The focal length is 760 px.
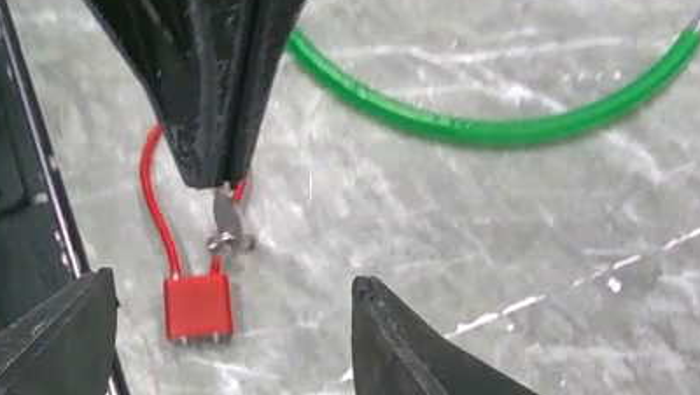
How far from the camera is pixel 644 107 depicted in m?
0.459

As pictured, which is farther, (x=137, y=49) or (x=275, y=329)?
(x=275, y=329)

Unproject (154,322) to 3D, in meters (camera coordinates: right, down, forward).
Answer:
(-0.103, 0.066, 0.390)

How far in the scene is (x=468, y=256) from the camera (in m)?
0.417

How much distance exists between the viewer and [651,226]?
431mm

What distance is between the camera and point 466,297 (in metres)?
0.408

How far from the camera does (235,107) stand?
175 mm

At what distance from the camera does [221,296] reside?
14.98 inches

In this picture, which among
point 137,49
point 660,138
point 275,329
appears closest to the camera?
point 137,49

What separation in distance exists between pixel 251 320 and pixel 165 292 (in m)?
0.048

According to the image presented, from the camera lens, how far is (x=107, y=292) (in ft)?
0.449

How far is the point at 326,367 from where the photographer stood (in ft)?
1.274

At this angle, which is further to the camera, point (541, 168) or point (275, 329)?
point (541, 168)

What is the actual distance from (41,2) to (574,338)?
36.8cm

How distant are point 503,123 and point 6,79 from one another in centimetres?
29.1

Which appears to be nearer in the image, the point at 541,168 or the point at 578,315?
the point at 578,315

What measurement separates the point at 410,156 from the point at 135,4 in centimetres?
27.2

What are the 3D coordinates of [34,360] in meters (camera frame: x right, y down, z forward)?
(-0.040, 0.021, 0.093)

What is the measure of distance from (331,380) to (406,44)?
204 mm

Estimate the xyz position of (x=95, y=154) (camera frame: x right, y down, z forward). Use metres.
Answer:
(-0.147, -0.025, 0.422)

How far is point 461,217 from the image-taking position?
425 mm

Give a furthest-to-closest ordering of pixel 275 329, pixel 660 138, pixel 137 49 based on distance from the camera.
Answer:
pixel 660 138
pixel 275 329
pixel 137 49

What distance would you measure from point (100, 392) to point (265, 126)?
0.318 metres
